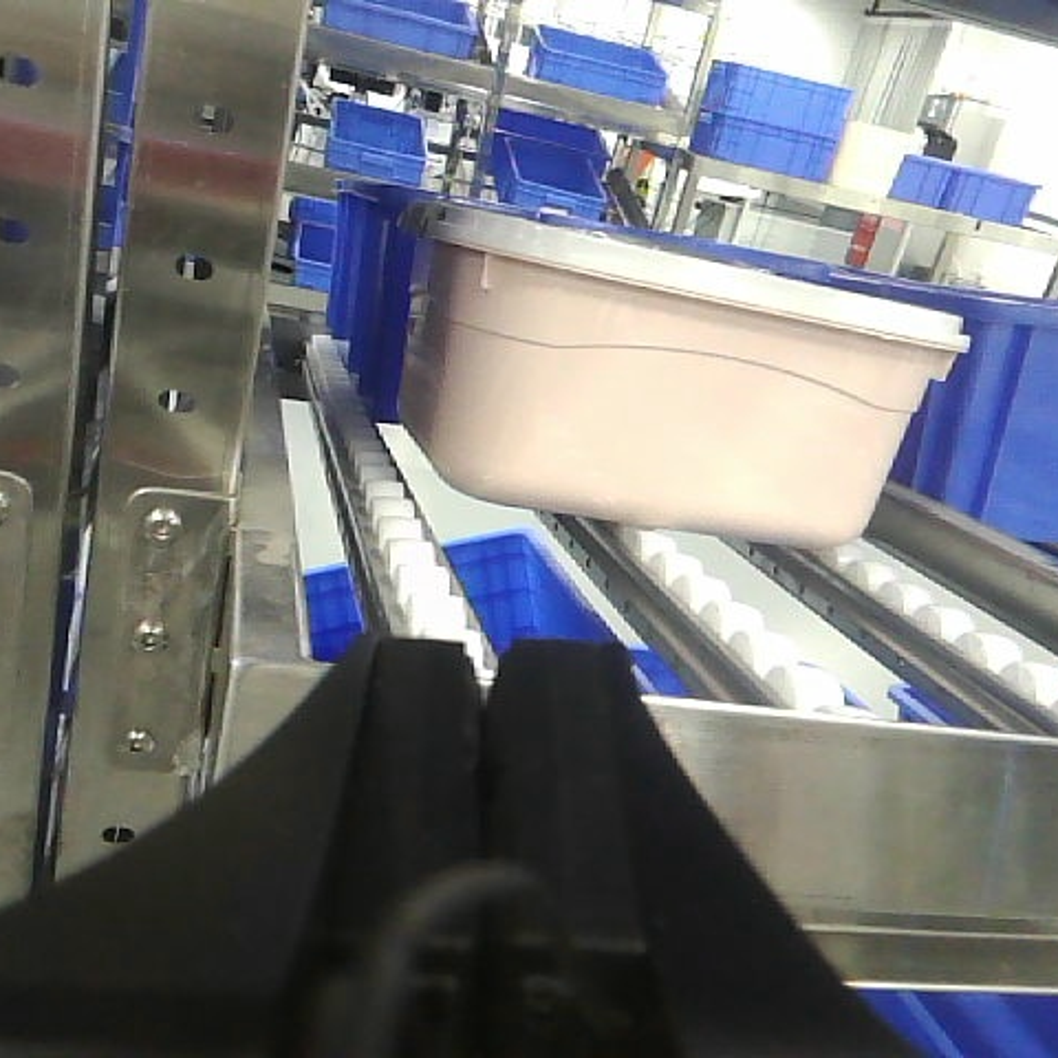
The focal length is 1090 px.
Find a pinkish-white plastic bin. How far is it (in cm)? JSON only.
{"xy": [664, 384], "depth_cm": 58.7}
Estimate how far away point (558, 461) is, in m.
0.599
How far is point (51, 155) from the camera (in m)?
0.344
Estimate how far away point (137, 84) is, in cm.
34.8
